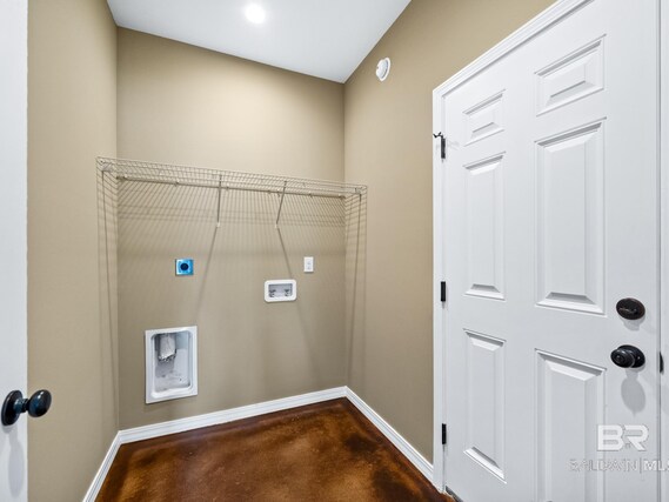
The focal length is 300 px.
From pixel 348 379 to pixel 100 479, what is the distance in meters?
1.65

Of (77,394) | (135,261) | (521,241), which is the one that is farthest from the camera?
(135,261)

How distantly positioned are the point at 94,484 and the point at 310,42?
9.49 ft

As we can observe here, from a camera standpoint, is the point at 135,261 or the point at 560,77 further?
the point at 135,261

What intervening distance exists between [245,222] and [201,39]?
1285 millimetres

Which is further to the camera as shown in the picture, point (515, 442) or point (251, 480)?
point (251, 480)

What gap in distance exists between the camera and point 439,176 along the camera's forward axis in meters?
1.54

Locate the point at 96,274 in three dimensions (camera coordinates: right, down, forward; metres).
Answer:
(-1.27, 0.13, 1.63)

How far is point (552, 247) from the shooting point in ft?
3.48

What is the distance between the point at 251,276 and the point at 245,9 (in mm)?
1724

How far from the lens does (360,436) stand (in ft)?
6.60

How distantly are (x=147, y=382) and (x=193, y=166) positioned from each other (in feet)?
4.91

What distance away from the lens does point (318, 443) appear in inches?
76.2

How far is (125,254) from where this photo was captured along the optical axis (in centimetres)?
197

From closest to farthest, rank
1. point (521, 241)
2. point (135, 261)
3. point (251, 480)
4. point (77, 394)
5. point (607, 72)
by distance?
point (607, 72) → point (521, 241) → point (77, 394) → point (251, 480) → point (135, 261)

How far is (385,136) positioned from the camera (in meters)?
2.04

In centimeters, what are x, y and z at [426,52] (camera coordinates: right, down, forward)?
(51, -111, 167)

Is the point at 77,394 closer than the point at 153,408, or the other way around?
the point at 77,394

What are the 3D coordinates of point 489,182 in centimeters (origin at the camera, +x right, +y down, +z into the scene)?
(67, -29, 128)

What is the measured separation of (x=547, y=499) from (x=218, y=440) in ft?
5.95

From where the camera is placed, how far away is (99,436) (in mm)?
1637

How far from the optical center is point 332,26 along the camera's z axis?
196 cm

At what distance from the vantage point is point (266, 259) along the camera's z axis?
2330mm
